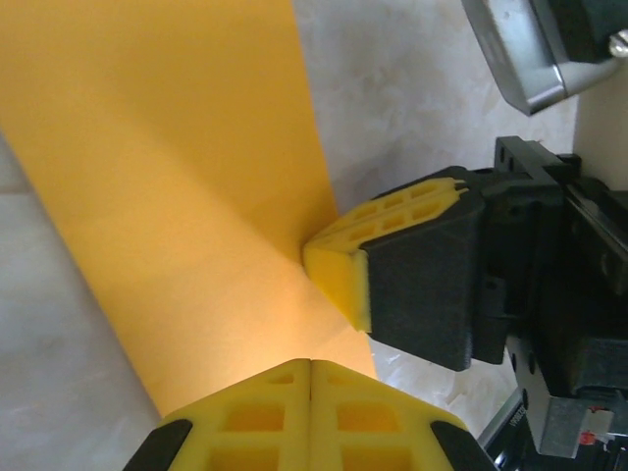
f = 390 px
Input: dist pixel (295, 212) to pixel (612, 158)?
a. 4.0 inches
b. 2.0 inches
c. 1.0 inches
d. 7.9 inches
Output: a. 4.0 inches
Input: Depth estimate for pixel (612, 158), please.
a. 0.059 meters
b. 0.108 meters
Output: b. 0.108 meters
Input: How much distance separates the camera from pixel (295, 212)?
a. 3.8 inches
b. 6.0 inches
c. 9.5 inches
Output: b. 6.0 inches
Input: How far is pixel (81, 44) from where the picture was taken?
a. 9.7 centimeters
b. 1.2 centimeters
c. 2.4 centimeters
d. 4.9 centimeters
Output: a. 9.7 centimeters
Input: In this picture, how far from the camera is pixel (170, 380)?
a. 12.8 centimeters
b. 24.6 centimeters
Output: a. 12.8 centimeters
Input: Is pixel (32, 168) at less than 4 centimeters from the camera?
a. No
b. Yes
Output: a. No
